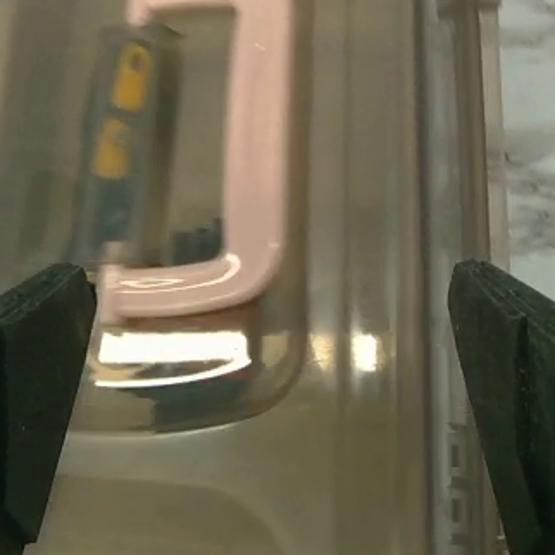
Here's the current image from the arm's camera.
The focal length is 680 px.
[INFO] the handle left/right of gripper: left
